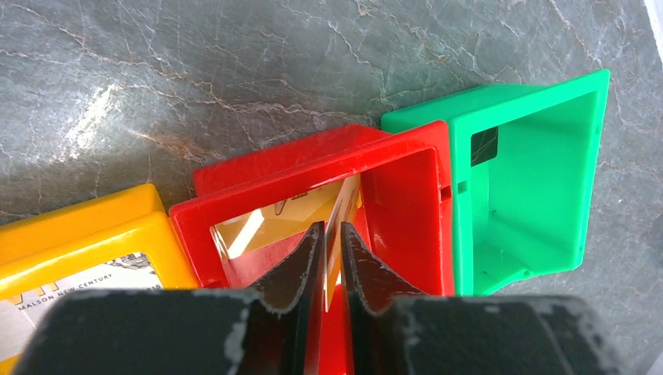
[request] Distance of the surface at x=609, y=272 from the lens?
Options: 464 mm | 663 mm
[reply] 464 mm
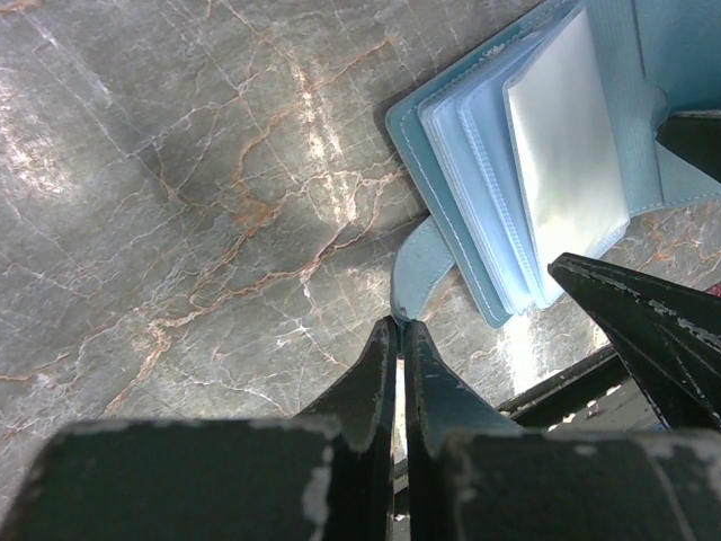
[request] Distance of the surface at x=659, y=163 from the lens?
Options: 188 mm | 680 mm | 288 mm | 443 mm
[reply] 188 mm
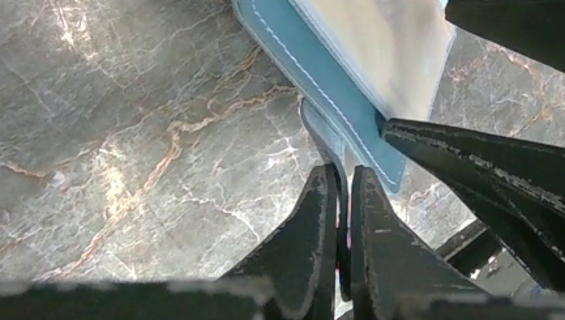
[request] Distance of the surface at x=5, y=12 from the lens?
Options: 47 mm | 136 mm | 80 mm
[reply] 136 mm
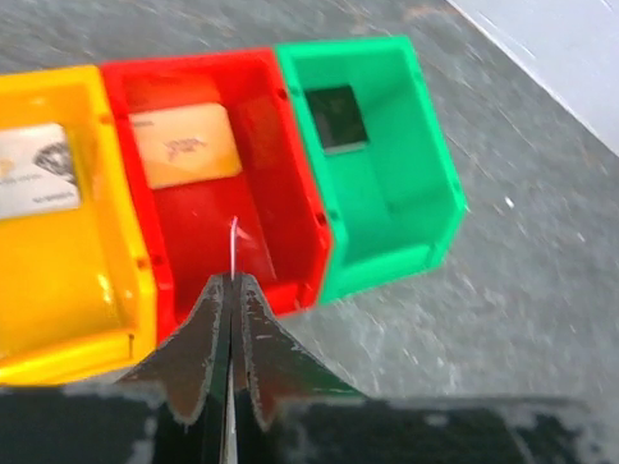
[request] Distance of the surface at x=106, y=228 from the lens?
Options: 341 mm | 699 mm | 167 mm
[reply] 341 mm
